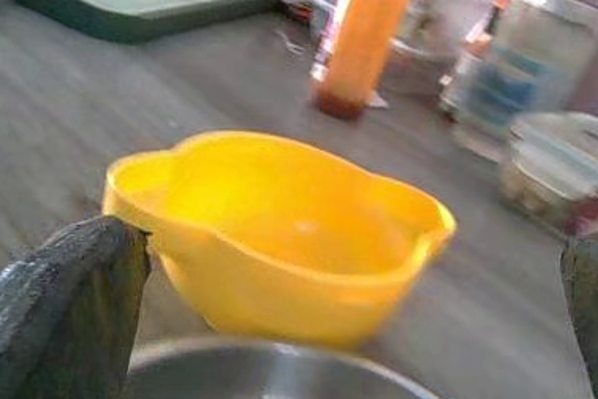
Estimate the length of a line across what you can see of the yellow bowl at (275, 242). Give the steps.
Actual span ≈ 11.0 cm
Edges: (107, 175), (404, 294)
Apparent span = √((404 - 107)² + (294 - 175)²) = 320 px
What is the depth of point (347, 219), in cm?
28.5
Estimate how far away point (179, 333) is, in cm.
24.4
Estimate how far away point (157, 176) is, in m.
0.241
